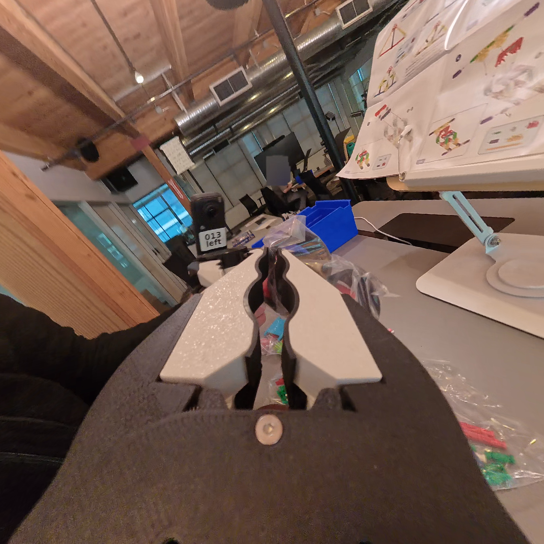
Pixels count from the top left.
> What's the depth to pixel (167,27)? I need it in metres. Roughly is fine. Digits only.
2.6
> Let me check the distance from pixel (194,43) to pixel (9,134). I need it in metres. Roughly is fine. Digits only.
2.9
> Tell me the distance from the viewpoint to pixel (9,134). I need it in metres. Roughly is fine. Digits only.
2.9
